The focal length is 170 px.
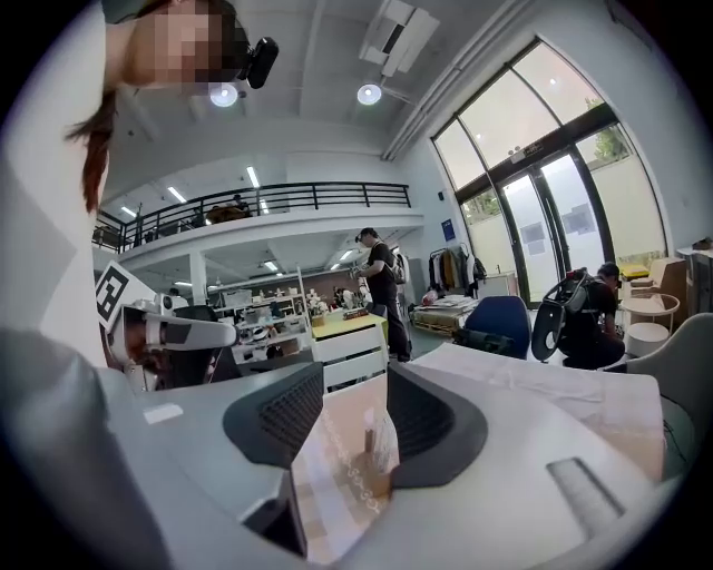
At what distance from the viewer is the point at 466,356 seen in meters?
0.51

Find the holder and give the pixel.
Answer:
(368, 440)

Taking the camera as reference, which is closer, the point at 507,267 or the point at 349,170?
the point at 507,267

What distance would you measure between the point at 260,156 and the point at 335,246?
3.73m

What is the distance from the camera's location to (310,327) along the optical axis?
130.41 inches

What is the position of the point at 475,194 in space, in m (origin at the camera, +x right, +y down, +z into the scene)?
(2.533, -1.883, 2.901)

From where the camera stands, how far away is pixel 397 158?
178.04 inches

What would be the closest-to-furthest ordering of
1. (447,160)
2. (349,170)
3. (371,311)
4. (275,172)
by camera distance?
(371,311) < (447,160) < (349,170) < (275,172)

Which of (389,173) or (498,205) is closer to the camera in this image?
(498,205)

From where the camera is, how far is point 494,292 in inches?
100.36

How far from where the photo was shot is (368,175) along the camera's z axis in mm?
4243

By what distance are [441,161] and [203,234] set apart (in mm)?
5617

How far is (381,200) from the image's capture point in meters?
4.21

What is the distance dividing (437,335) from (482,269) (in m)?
1.52

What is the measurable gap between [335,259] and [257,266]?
2.73 meters

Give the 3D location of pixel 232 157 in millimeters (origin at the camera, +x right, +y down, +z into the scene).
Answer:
(-3445, -3488, 3399)

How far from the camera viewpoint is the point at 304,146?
3.81 metres

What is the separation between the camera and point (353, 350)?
2.583ft
